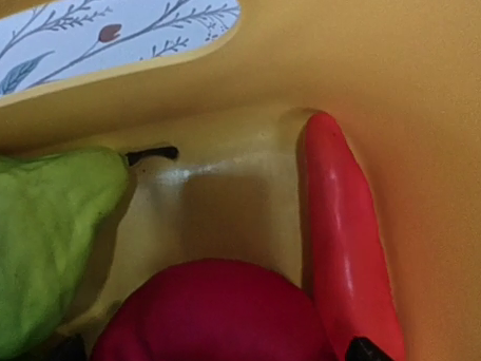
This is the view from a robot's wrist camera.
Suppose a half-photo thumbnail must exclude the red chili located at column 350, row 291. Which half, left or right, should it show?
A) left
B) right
A
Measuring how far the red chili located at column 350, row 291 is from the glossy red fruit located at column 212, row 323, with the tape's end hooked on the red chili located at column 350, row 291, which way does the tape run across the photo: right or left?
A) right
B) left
B
